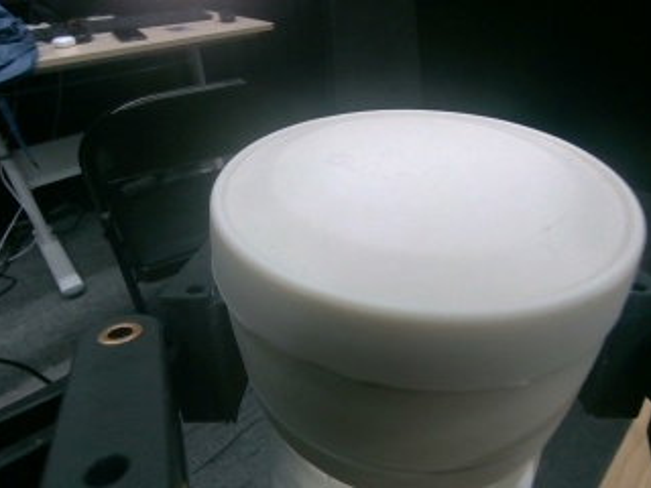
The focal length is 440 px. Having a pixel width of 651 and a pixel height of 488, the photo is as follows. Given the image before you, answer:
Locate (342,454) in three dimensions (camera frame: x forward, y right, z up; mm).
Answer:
(69, 3, -33)

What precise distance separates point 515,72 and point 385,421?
114.6 cm

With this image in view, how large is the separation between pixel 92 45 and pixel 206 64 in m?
0.571

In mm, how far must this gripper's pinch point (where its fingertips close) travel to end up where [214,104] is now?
823

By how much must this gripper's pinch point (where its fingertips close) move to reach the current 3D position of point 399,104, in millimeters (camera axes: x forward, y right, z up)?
(1193, 205, 424)

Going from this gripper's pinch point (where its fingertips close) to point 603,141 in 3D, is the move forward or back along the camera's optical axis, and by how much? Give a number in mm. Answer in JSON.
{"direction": "forward", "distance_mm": 795}

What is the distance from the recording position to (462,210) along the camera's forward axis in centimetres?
6.6

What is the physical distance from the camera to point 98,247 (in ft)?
5.746

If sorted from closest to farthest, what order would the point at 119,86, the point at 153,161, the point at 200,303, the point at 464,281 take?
the point at 464,281
the point at 200,303
the point at 153,161
the point at 119,86

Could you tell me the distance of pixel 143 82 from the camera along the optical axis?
5.772 ft

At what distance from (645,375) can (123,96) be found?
6.412 feet

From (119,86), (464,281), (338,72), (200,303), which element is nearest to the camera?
(464,281)

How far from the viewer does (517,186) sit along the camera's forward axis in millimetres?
70

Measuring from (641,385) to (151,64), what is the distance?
195.5 centimetres

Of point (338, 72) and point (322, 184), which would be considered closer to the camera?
point (322, 184)

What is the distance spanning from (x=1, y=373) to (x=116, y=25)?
43.28 inches

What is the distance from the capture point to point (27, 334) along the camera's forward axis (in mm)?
1387

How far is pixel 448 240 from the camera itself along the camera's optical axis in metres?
0.060

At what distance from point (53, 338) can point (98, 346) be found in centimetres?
152.5

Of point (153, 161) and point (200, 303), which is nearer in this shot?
point (200, 303)

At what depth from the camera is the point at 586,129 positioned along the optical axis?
0.926 meters

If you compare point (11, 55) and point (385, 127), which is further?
point (11, 55)

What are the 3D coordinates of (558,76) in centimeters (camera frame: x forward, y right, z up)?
(93.8, 51.8, 37.3)

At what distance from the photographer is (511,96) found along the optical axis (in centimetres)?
105.3

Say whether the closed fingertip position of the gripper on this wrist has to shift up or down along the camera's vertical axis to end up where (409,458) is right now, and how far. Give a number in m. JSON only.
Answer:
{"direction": "down", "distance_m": 0.024}

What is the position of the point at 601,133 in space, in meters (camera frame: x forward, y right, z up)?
(0.905, 0.596, 0.240)

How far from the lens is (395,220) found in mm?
64
